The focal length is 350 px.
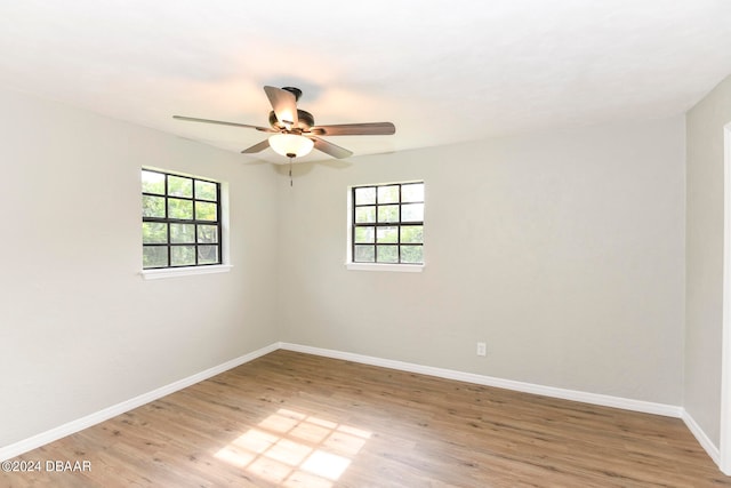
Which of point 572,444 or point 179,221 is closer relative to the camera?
point 572,444

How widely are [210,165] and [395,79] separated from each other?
2.32 meters

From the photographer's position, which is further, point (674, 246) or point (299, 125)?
point (674, 246)

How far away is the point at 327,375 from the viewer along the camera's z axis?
3.68 metres

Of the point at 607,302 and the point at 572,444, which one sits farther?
the point at 607,302

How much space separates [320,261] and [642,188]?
324 centimetres

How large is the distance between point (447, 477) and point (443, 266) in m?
1.95

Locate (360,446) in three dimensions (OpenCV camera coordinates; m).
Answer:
(-0.04, 1.40, 2.41)

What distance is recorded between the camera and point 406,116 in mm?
2742

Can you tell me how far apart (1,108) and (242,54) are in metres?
1.73

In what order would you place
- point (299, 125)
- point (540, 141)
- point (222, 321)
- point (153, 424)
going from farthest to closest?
1. point (222, 321)
2. point (540, 141)
3. point (153, 424)
4. point (299, 125)

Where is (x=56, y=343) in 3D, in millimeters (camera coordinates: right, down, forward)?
(-2209, 711, 2486)

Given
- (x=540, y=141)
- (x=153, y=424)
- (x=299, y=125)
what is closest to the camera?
(x=299, y=125)

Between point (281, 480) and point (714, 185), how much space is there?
3.32 metres

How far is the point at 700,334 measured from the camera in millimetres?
2467

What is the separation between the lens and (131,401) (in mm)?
2916

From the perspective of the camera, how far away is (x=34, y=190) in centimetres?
238

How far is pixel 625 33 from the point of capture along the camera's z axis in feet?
5.39

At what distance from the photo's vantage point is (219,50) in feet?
5.90

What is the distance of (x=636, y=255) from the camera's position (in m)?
2.88

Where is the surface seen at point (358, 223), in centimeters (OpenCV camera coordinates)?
(-9, -25, 418)

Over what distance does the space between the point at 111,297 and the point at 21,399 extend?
81 centimetres

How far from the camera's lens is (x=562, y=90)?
2.29 m
